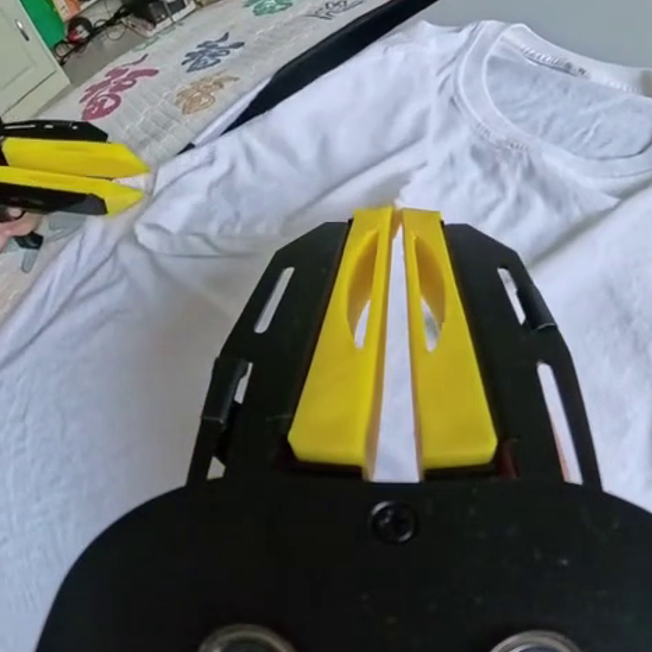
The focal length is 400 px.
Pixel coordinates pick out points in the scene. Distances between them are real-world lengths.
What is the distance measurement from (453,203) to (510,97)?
201 millimetres

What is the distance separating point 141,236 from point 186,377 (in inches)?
7.58

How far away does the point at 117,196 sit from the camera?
480 millimetres

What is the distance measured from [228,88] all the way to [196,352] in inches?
18.35

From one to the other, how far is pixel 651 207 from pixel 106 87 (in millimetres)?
1051

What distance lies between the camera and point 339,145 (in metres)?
0.442

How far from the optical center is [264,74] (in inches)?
22.58

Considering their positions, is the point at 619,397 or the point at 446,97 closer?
the point at 619,397

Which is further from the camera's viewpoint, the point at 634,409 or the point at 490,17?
the point at 490,17

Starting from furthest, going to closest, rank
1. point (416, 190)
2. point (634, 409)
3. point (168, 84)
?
point (168, 84), point (416, 190), point (634, 409)

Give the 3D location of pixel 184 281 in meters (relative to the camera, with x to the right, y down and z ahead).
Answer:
(-0.155, -0.043, 0.425)

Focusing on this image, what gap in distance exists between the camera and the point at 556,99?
0.393 m

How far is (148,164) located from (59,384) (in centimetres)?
35.0

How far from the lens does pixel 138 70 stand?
2.405 feet

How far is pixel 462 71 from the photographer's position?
0.444 meters

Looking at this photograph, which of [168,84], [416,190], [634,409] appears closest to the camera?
[634,409]

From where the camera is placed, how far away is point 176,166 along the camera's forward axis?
0.477 m

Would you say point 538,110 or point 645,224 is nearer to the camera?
point 645,224

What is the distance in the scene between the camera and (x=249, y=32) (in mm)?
688

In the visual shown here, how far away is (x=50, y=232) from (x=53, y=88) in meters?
3.435

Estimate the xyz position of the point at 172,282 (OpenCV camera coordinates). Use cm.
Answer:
(-17.1, -4.1, 42.8)

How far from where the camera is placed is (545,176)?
35.8 centimetres

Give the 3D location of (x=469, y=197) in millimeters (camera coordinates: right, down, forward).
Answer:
(149, -130, 377)
